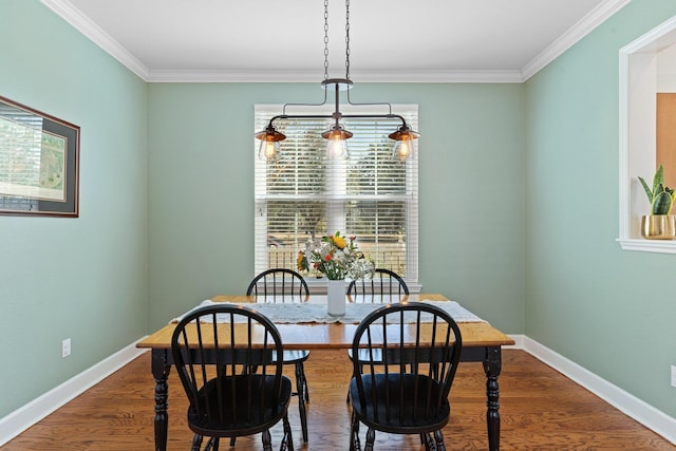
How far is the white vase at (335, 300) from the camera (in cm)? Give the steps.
Edges: (336, 279), (336, 316)
Actual size ≈ 20.0 cm
Size in the image = 316 − 279 = 37 px
Focal length ≈ 440 px
Depth = focal length × actual size / size in the image = 440 × 20.0 / 37 = 237.8 cm
